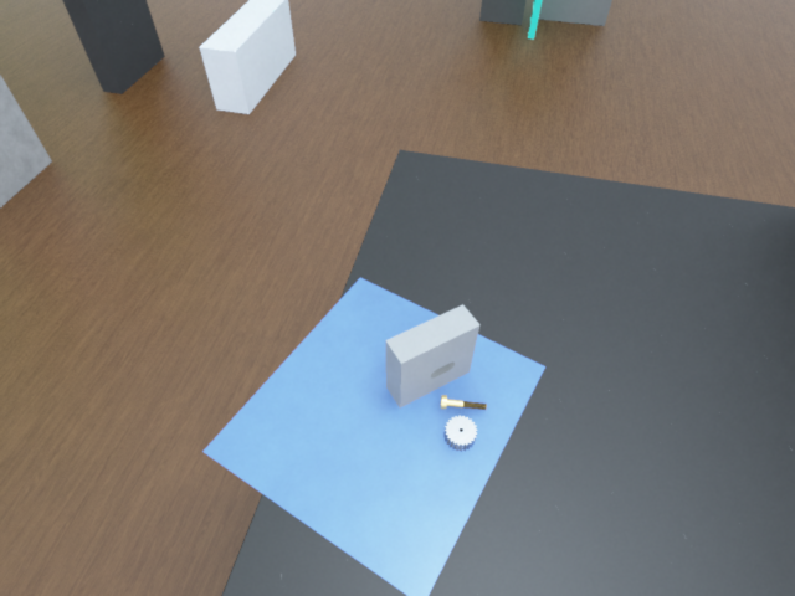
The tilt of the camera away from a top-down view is 40 degrees.
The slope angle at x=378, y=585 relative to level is 0 degrees.
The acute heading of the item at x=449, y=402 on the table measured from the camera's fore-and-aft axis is 84 degrees.
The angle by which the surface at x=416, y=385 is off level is 90 degrees.
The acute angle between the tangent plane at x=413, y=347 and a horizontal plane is 0 degrees.
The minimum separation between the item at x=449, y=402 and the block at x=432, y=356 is 1.9 cm.
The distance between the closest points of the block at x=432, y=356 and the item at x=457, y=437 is 6.4 cm.
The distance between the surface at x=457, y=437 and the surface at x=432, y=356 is 13.0 cm.
